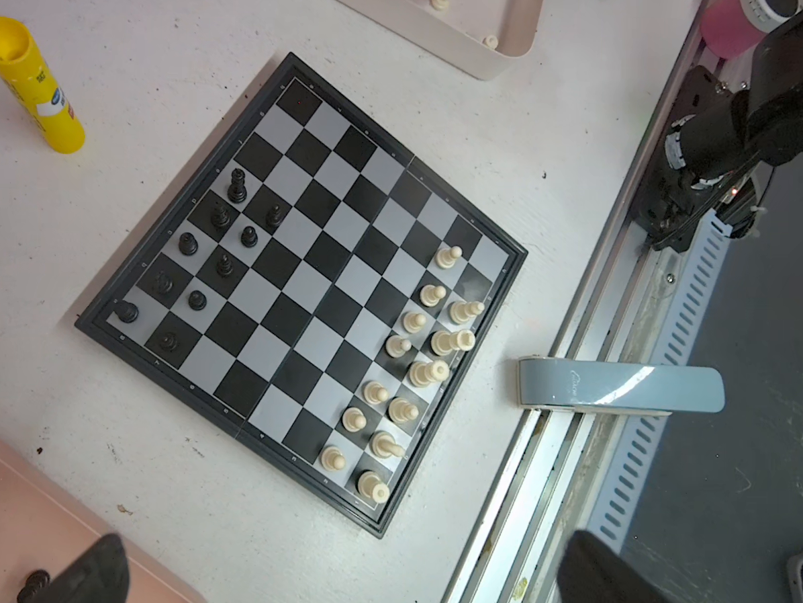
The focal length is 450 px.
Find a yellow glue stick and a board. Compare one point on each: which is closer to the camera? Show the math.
Yellow glue stick: at (4, 40), depth ≈ 23.6 cm
Board: at (268, 359), depth ≈ 31.7 cm
Comparison: 23.6 < 31.7
Closer: yellow glue stick
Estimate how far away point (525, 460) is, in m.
0.383
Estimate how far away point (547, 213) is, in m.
0.422
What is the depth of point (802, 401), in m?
0.465
